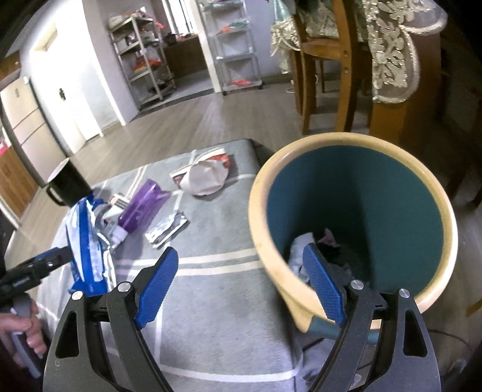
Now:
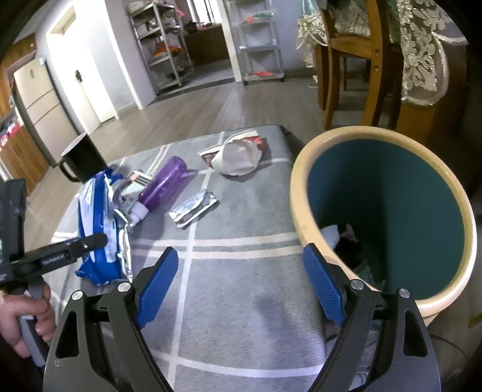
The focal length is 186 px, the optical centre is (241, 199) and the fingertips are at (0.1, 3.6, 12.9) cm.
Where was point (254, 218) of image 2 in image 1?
[220, 236]
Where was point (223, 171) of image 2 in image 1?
[190, 192]
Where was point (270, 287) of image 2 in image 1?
[234, 300]
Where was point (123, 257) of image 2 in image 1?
[109, 276]
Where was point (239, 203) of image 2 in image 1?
[207, 222]
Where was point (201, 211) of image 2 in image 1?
[173, 231]
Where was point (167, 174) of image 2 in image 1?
[143, 196]
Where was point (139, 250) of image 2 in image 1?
[122, 269]
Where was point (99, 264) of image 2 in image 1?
[88, 283]
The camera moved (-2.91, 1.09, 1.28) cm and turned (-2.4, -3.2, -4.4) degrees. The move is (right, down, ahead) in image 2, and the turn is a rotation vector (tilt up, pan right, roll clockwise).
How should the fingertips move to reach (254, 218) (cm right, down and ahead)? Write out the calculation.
Same point in image 1: (220, 236)
Lens distortion: small
Without the rotation = (220, 236) rotated by (2.4, 3.2, 4.4) degrees = (228, 227)
Disparity in x = 228 - 254 = -26 px
Pixels from centre = 228 - 241 = -13 px
Depth = (focal length * move right - pixels from centre * move ahead) / disparity = (186 * (-2.91) - (-13) * 1.28) / (-26) = (-541.26 - (-16.64)) / (-26) = -524.62 / (-26) = 20.2 cm
Right of the camera = (x - centre x) * depth / focal length = (254 - 241) * 20.2 / 186 = 1.4 cm
Down from the camera = (y - centre y) * depth / focal length = (218 - 199) * 20.2 / 186 = 2.1 cm
From the fingertips = (right, down, depth) - fingertips = (1.4, 2.1, 20.2) - (0.1, 3.6, 12.9) = (1.3, -1.5, 7.3) cm
Would closing now pinch that exact spot? no
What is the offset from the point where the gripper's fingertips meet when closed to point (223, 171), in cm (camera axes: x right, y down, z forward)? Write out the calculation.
Same point in image 1: (190, 192)
Lens distortion: small
Without the rotation = (190, 192) rotated by (2.4, 3.2, 4.4) degrees = (202, 181)
Disparity in x = 202 - 223 = -21 px
Pixels from centre = 202 - 241 = -39 px
Depth = (focal length * move right - pixels from centre * move ahead) / disparity = (186 * (-2.91) - (-39) * 1.28) / (-21) = (-541.26 - (-49.92)) / (-21) = -491.34 / (-21) = 23.4 cm
Right of the camera ~ -2.4 cm
Down from the camera ~ -3.6 cm
From the fingertips = (right, down, depth) - fingertips = (-2.4, -3.6, 23.4) - (0.1, 3.6, 12.9) = (-2.5, -7.2, 10.5) cm
Would closing now pinch that exact spot? no
